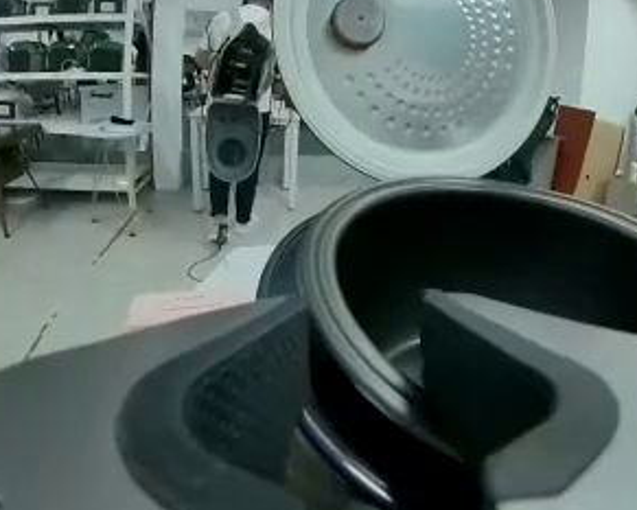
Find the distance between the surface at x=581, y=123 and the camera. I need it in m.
2.30
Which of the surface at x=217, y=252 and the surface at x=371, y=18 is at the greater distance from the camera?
surface at x=217, y=252
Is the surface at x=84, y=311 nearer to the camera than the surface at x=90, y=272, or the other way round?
surface at x=84, y=311
